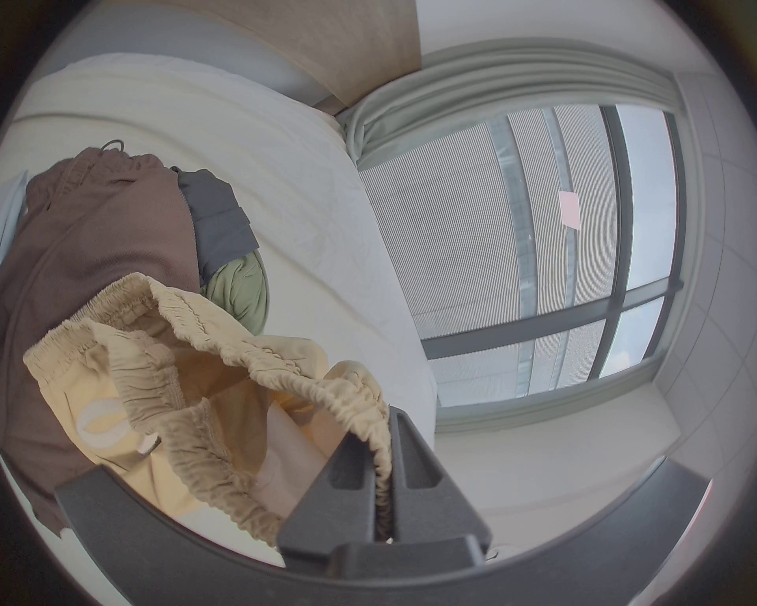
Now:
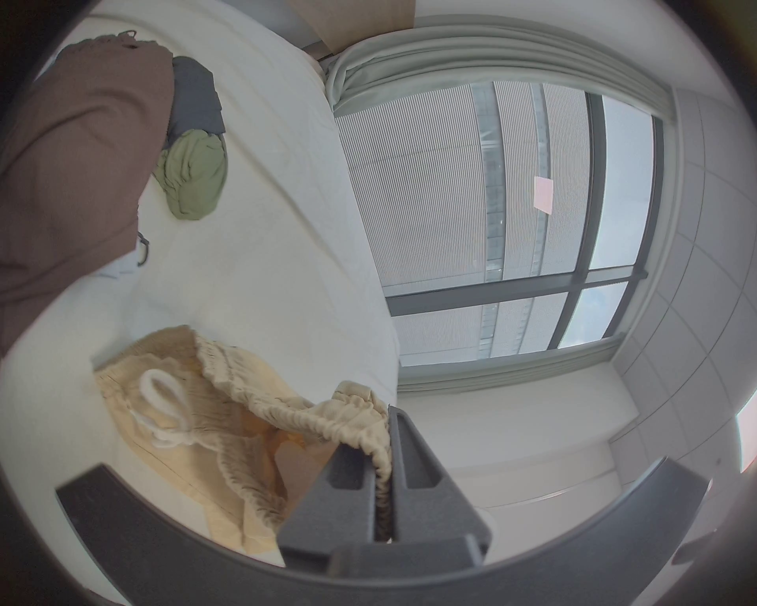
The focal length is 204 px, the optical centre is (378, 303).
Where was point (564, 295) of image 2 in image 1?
[603, 322]
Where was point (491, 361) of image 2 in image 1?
[531, 397]
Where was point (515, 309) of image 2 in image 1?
[553, 337]
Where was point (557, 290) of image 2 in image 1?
[595, 318]
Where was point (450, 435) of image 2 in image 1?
[489, 474]
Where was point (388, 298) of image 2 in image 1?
[424, 341]
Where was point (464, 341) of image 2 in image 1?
[503, 378]
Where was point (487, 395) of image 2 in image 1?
[528, 431]
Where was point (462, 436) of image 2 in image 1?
[502, 475]
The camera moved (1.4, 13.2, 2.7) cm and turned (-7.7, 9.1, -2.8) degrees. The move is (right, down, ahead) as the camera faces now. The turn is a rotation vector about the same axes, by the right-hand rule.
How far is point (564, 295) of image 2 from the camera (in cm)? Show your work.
Match in image 1: (603, 322)
Lens distortion: too large to triangulate
Depth by eye ≈ 132.9 cm
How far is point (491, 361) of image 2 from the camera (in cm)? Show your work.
Match in image 1: (531, 397)
Lens distortion: too large to triangulate
Depth by eye ≈ 169.9 cm
